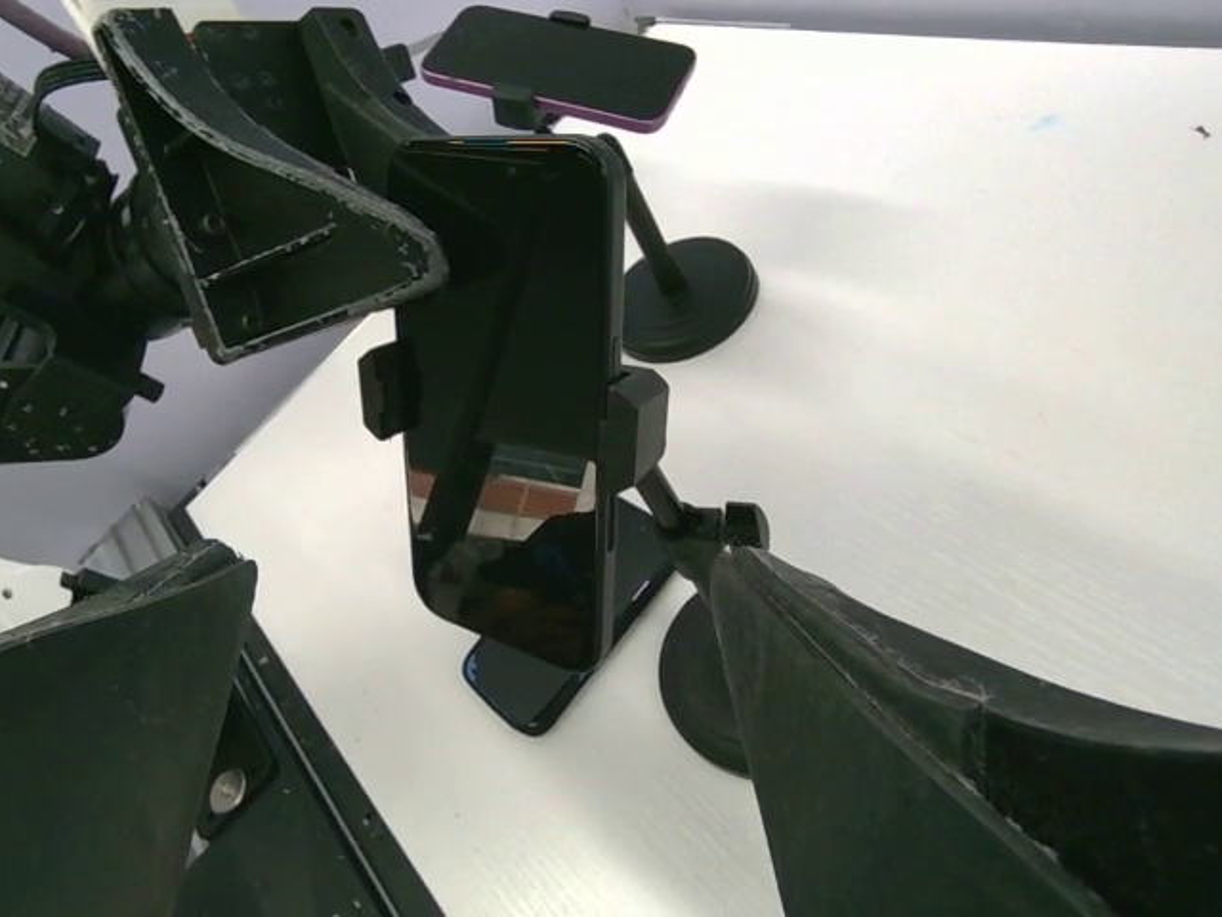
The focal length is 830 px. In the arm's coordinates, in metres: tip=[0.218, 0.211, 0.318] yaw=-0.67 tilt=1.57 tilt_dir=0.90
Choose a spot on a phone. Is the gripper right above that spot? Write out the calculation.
Phone: at (604, 75)
Where the gripper would land: (837, 901)
Gap right in the picture ~ 0.011 m, after correcting for the viewing angle (in raw pixels, the point is left of the landing spot)
Gap up in the picture ~ 0.374 m
Picture right, in the arm's axes = (cos(yaw), sin(yaw)) = (cos(-0.67), sin(-0.67)) = (0.784, -0.621)
Picture up, in the arm's axes = (-sin(yaw), cos(yaw)) = (0.621, 0.784)
Move = gap right * picture right + gap up * picture up = 0.011 * (0.784, -0.621) + 0.374 * (0.621, 0.784) = (0.241, 0.286) m
New position = tip + move = (0.218, 0.211) + (0.241, 0.286) = (0.459, 0.497) m
Length of the move = sqrt(0.241**2 + 0.286**2) = 0.374 m
Lined up (within 0.02 m)? 0.374 >= 0.02, so no
